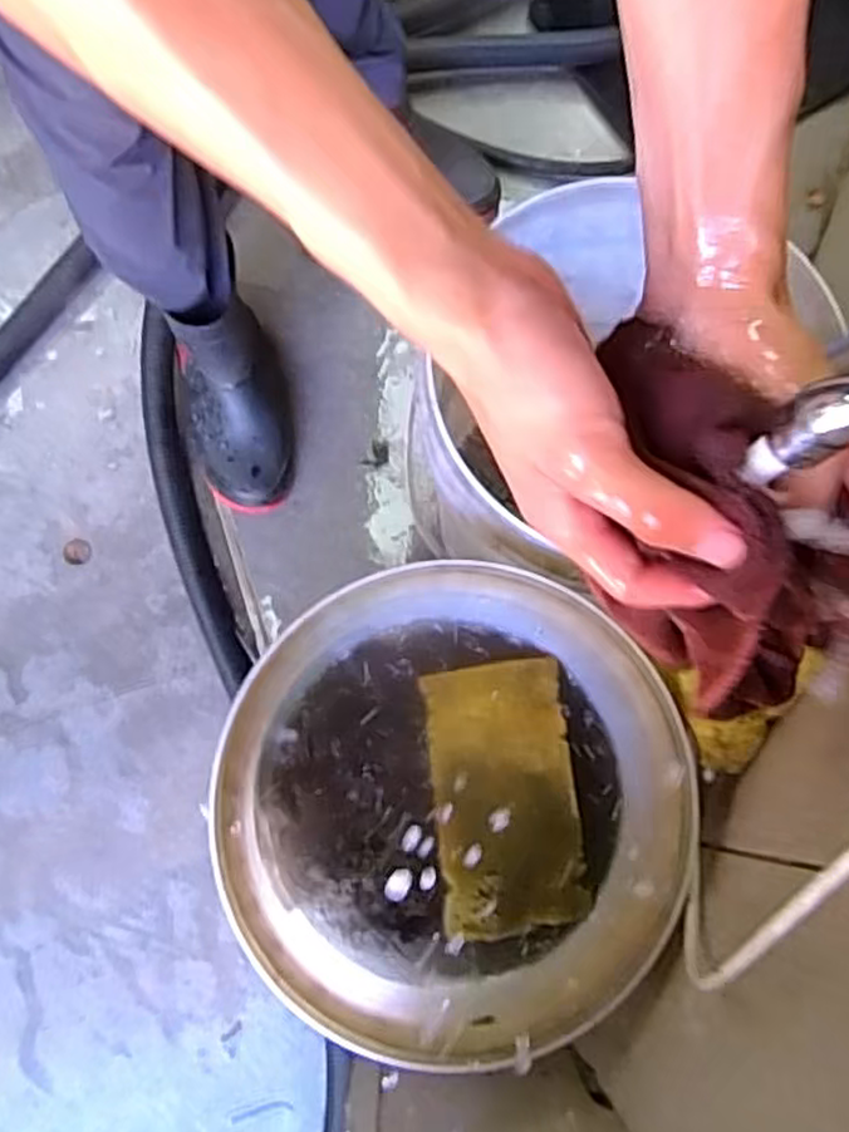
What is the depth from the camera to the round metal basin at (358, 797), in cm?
59.3
